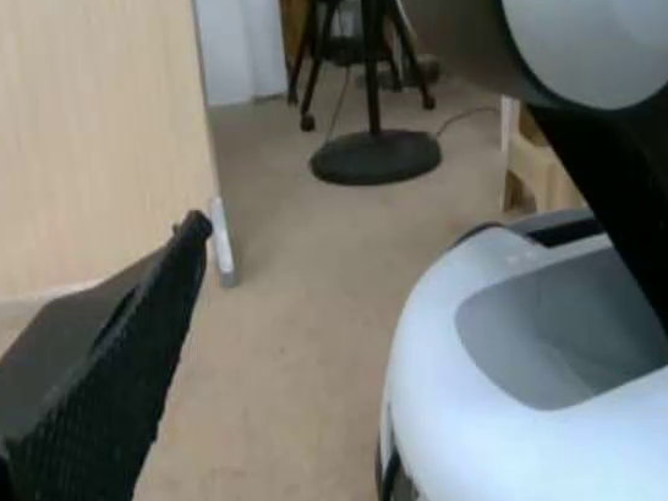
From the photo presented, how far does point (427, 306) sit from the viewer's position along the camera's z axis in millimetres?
556

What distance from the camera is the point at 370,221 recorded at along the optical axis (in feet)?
4.745

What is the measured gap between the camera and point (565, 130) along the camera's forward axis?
467 mm

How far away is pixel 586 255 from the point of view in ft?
1.829

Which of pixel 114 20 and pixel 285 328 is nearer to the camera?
pixel 285 328

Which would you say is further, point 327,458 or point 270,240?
point 270,240

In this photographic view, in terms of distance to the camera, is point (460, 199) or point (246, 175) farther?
point (246, 175)

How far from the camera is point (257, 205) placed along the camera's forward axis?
5.365ft

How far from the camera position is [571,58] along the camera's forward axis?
29.2 cm

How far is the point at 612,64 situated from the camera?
287 millimetres

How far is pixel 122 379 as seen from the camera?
0.301 ft

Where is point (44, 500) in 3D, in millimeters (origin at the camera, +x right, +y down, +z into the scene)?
(-35, 23, 77)

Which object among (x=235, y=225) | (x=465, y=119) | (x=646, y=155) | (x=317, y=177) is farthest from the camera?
(x=465, y=119)

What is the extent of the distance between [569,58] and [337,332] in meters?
0.775

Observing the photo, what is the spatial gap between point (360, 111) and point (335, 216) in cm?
100.7

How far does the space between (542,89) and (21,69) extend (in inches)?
44.30

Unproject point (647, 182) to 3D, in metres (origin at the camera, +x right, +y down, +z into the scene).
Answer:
(0.213, -0.035, 0.378)

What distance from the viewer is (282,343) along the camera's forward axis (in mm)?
1030

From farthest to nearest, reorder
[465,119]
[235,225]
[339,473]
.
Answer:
[465,119]
[235,225]
[339,473]

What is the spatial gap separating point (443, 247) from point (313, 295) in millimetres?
306

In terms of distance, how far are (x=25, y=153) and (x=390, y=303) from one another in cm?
73.2

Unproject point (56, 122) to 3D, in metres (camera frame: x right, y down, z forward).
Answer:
(-0.524, -0.183, 1.220)

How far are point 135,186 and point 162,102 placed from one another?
141 mm
